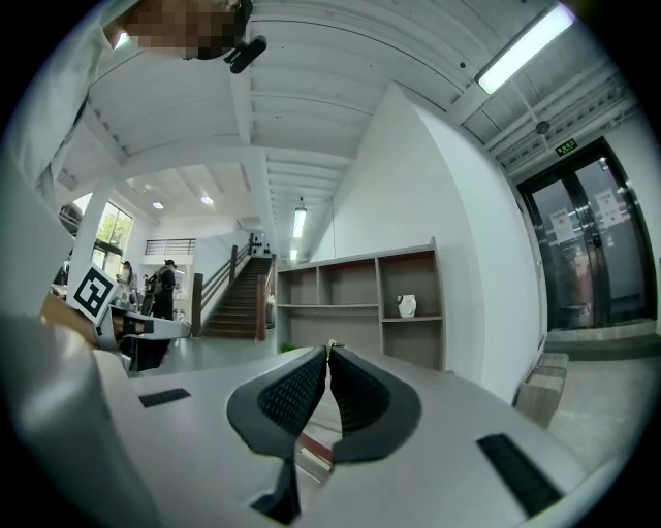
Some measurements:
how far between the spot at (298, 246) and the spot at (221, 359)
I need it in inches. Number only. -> 139.6
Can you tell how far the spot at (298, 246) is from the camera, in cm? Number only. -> 474.7
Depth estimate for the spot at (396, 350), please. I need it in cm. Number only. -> 67.9
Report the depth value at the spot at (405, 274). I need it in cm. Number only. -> 72.3
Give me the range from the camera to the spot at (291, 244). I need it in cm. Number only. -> 459.0
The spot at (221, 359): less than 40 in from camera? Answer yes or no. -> No
